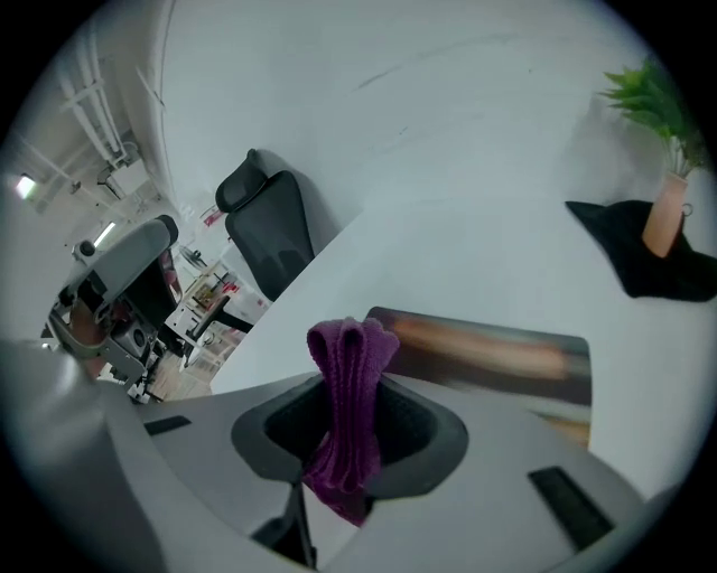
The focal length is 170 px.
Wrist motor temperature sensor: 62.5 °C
> What distance separates the surface at column 487, row 171 from the surface at column 456, row 388, in cm? A rough figure will do.
roughly 39 centimeters
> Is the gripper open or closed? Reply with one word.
Closed
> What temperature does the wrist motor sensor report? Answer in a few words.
62.5 °C
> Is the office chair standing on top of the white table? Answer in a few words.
No, it isn't.
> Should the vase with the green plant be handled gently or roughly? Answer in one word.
Gently
